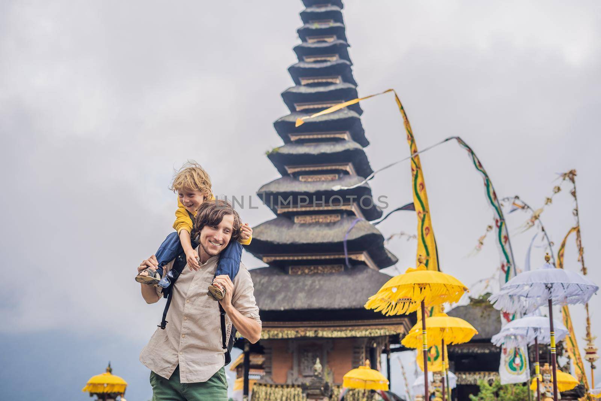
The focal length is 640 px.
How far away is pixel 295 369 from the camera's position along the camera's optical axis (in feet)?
67.5

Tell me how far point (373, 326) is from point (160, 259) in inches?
674

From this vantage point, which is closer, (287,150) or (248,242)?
(248,242)

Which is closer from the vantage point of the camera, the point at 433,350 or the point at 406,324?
the point at 433,350

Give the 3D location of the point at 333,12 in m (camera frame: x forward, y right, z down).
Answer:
(28.78, 1.48, -8.37)

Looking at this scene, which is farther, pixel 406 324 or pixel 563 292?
pixel 406 324

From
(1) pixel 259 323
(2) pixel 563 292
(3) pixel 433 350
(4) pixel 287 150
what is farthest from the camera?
(4) pixel 287 150

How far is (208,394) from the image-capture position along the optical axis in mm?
3326

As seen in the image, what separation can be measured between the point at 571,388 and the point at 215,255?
45.1ft

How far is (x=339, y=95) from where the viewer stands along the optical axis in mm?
26453

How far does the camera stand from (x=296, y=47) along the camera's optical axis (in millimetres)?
28094

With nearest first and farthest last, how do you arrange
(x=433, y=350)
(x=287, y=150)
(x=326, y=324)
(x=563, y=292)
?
(x=563, y=292)
(x=433, y=350)
(x=326, y=324)
(x=287, y=150)

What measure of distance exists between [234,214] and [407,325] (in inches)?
725

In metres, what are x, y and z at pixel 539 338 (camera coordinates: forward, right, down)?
(14.02, 5.19, 3.01)

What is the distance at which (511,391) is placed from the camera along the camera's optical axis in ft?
69.9

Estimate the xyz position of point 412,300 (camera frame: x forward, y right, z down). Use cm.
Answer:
(1186, 206, 183)

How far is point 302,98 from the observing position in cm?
2670

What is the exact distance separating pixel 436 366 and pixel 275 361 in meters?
6.25

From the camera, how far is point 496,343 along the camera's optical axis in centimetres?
1461

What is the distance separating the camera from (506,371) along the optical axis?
53.6 ft

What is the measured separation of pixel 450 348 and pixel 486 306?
83.6 inches

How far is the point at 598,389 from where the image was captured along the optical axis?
14289 millimetres

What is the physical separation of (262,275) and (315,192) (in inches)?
141
